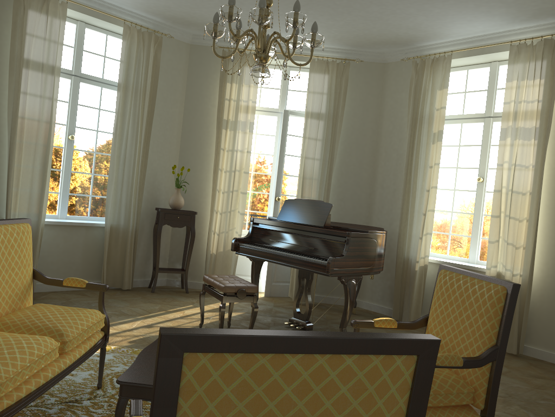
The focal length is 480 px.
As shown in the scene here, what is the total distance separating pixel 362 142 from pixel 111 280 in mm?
3907

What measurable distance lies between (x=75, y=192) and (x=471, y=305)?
17.2ft

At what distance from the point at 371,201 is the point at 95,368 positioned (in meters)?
4.44

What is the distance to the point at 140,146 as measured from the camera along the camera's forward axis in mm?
6309

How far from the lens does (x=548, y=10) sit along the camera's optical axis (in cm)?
489

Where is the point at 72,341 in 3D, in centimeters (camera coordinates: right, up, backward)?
(-113, -73, -266)

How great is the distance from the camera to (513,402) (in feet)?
12.5

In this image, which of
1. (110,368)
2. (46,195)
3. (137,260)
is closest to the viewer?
(110,368)

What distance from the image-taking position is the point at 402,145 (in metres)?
6.54

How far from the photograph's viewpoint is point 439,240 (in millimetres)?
6397

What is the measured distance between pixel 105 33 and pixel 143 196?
220cm

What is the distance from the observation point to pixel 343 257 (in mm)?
4582

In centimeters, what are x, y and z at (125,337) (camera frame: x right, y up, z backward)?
(-138, -117, -437)

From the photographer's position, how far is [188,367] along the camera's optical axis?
1.01 meters

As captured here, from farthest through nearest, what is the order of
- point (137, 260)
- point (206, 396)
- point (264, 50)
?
1. point (137, 260)
2. point (264, 50)
3. point (206, 396)

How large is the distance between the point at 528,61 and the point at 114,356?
16.9 feet

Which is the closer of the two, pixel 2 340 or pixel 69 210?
pixel 2 340

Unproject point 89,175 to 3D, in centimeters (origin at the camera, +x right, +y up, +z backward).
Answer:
(-250, 44, -639)

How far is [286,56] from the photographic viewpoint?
10.3 feet

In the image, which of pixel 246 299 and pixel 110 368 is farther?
pixel 246 299

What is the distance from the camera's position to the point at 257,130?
284 inches

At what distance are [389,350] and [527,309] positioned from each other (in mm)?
4740

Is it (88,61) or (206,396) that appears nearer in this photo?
(206,396)
